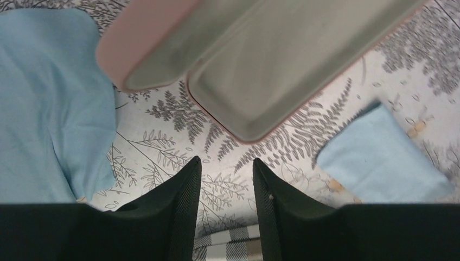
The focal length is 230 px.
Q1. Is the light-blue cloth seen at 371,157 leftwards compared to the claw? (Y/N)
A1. N

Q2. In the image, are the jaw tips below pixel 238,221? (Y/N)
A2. N.

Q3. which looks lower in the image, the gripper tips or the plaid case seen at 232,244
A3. The plaid case seen at 232,244 is lower in the image.

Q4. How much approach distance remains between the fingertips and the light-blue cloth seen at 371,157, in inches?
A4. It's 1.2 inches.

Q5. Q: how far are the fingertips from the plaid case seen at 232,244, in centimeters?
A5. Roughly 8.8 centimeters.

